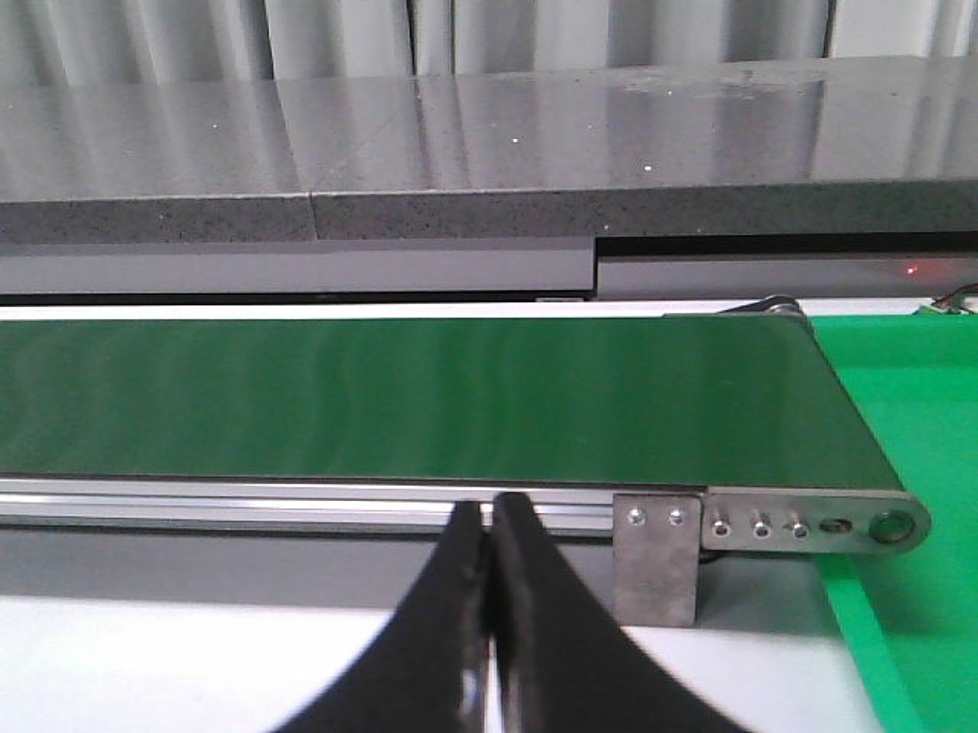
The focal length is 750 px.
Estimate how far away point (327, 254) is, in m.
0.620
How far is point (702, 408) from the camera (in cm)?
33.8
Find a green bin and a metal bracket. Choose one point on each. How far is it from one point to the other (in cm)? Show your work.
Green bin: at (903, 611), depth ≈ 31.4 cm
Metal bracket: at (659, 556), depth ≈ 30.1 cm
Gap across the image ≈ 10.7 cm
Depth gap = 31.4 − 30.1 = 1.3 cm
Distance = √(gap across the image² + depth gap²) = √(10.7² + 1.3²) = 10.8 cm
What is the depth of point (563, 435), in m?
0.325
